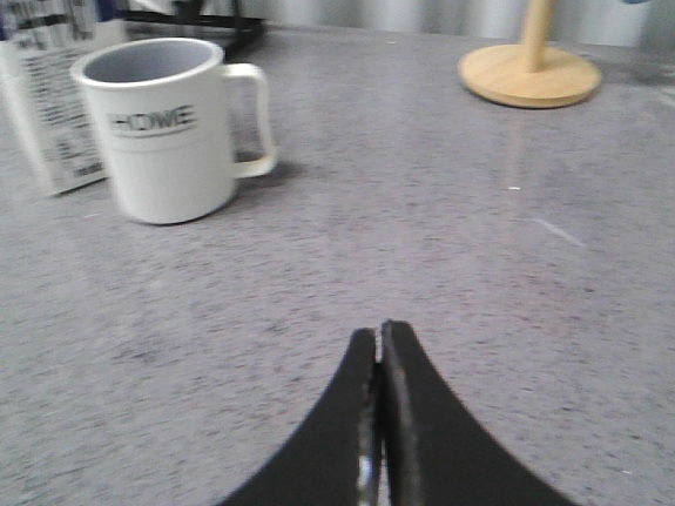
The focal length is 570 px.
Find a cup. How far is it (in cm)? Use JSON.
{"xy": [155, 94], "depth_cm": 30.8}
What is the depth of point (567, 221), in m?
0.35
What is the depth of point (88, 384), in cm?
25.7
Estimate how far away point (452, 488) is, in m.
0.06
